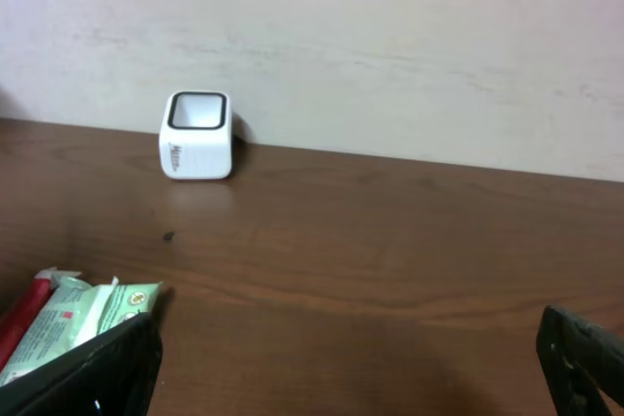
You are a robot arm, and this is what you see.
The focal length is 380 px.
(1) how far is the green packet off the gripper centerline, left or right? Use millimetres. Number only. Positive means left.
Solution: +186
